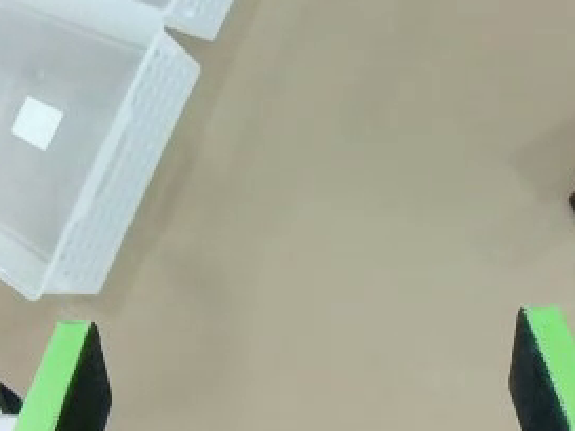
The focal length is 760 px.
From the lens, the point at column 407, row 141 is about 49.3 centimetres away.
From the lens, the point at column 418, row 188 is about 48.4 centimetres away.
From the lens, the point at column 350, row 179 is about 50.5 centimetres away.
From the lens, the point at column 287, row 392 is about 49.5 centimetres away.
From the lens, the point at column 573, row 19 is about 45.9 centimetres away.
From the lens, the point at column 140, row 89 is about 50.7 centimetres away.
